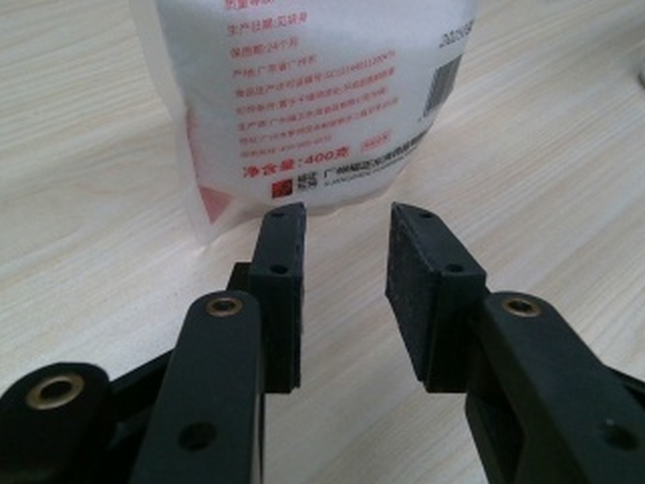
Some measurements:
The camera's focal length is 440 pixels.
What distance is the point at [541, 122] from the camera at in metres? -> approx. 0.228 m
What distance is the point at [119, 361] from the camera at in metres? -> approx. 0.142 m
What distance is the point at [101, 182] from the camera at in metres? -> approx. 0.184 m
What distance is the point at [426, 299] from the camera at in metres? -> approx. 0.084 m
What distance is the point at [400, 101] from the camera at in metres? -> approx. 0.149 m
What distance is the point at [456, 182] from the camera at in metres? -> approx. 0.199 m
